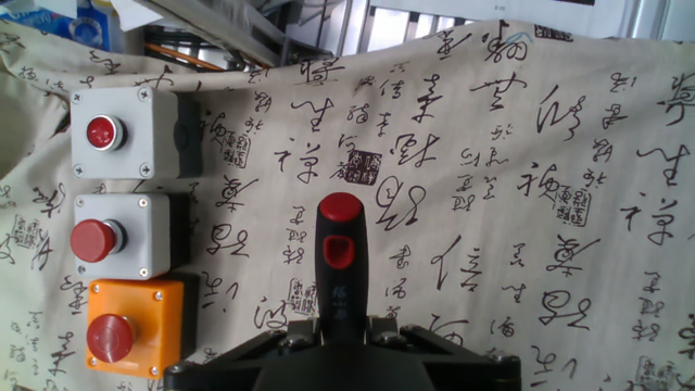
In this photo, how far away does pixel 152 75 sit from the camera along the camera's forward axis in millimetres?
436

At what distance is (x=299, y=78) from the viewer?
414 millimetres

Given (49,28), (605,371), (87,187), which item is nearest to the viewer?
(605,371)

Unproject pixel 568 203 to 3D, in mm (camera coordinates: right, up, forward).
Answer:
(184, -11, 417)

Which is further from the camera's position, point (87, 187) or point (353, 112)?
point (87, 187)

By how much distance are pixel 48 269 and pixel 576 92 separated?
0.526 meters

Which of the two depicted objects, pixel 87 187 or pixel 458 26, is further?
pixel 87 187

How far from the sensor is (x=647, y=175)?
406mm

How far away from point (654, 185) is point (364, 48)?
271mm

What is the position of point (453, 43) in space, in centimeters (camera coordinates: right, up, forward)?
(8.5, 12.2, 41.0)

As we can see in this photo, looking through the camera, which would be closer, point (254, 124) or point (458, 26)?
point (458, 26)

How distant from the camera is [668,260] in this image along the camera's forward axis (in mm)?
404

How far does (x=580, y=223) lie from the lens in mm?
415

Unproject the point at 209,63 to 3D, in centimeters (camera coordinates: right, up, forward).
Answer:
(-13.5, 12.1, 46.9)

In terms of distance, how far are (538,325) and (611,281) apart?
0.231 ft

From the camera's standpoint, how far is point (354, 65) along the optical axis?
1.345 feet

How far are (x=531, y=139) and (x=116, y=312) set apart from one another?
0.383m

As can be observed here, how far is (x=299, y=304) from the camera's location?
0.460 metres

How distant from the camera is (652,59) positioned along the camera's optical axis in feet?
1.304

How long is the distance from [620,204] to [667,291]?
80 mm

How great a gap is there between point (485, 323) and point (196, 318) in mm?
271

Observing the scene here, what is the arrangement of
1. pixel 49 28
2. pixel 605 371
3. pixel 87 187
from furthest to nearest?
pixel 87 187
pixel 49 28
pixel 605 371

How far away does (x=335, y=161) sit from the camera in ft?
1.471
